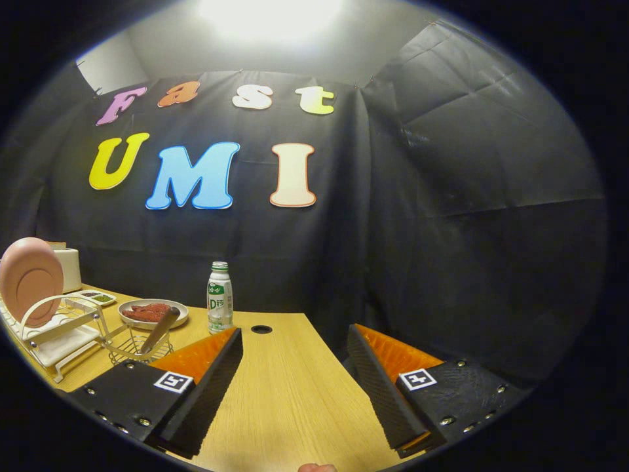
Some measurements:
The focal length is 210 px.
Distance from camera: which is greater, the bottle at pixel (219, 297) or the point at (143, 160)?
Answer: The point at (143, 160)
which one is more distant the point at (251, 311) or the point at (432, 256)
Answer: The point at (251, 311)
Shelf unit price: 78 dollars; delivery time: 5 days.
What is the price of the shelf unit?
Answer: The shelf unit costs 78 dollars.
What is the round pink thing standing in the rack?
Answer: A plate
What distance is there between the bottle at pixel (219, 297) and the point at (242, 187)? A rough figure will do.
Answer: 48 cm
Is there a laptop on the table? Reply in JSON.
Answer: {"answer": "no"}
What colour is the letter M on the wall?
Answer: Light blue
